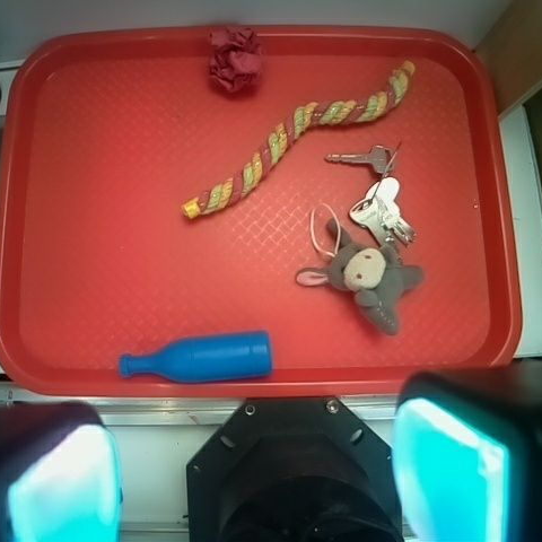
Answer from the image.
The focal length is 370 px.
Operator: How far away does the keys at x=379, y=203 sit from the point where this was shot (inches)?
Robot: 11.6 in.
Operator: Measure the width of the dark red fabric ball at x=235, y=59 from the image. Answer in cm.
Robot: 4.2 cm.
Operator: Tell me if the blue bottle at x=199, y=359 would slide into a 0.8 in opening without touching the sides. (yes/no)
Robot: No.
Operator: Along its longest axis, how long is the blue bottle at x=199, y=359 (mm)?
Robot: 114 mm.
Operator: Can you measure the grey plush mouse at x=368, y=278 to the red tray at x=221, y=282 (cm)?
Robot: 11.0 cm.
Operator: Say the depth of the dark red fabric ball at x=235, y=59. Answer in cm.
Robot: 28.5 cm.
